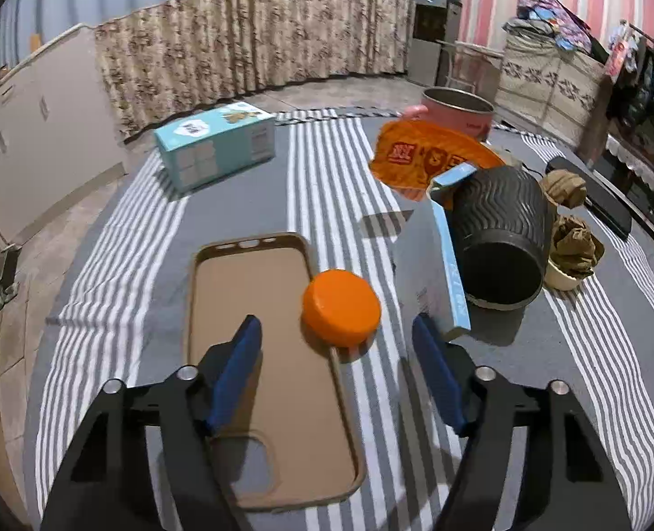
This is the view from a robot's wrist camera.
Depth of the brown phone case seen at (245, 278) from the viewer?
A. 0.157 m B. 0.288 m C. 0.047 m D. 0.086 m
A.
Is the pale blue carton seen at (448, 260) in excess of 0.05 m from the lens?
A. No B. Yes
B.
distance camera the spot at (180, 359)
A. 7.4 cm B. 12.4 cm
B.
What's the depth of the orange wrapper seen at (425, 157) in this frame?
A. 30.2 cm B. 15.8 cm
B.
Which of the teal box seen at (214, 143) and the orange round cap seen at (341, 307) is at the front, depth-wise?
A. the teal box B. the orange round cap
B.
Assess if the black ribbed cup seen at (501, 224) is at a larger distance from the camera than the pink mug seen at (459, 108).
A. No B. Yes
A.
